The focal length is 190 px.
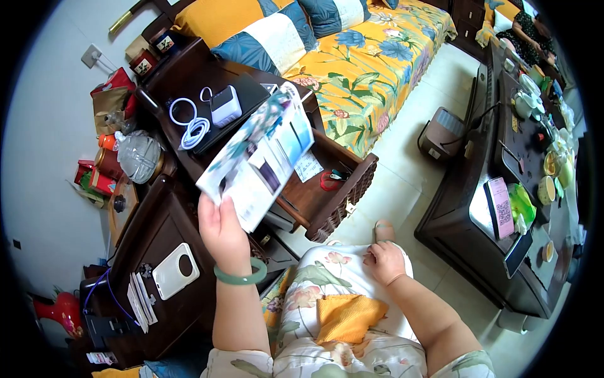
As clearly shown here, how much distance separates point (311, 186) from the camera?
0.49 meters

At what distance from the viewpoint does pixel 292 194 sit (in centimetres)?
49.6

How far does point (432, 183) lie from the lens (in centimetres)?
85.3

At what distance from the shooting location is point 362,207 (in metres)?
0.89

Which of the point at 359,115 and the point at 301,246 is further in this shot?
the point at 301,246

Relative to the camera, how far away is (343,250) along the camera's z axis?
0.46 m

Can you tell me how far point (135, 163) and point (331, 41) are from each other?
1.03 meters

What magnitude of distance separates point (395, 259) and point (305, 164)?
326mm

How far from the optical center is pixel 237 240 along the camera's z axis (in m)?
0.22

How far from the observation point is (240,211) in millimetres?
269

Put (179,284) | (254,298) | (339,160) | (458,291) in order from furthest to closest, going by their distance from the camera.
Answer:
(458,291) → (339,160) → (179,284) → (254,298)

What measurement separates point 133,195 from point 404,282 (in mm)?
775

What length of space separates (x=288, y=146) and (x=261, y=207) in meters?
0.11

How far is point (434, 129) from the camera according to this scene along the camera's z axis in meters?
0.76

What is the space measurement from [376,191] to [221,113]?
30.67 inches

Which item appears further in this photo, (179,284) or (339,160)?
(339,160)

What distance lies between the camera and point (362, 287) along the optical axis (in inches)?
15.28

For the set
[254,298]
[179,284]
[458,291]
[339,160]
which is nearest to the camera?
[254,298]

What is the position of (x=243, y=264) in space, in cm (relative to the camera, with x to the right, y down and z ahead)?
(-6.7, 10.5, 22.2)

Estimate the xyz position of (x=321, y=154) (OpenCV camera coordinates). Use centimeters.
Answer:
(6.7, -7.1, 50.2)

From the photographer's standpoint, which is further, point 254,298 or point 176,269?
point 176,269

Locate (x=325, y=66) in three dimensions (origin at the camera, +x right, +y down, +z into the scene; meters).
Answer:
(0.131, -0.524, 0.762)

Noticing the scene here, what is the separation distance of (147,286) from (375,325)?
1.904 feet
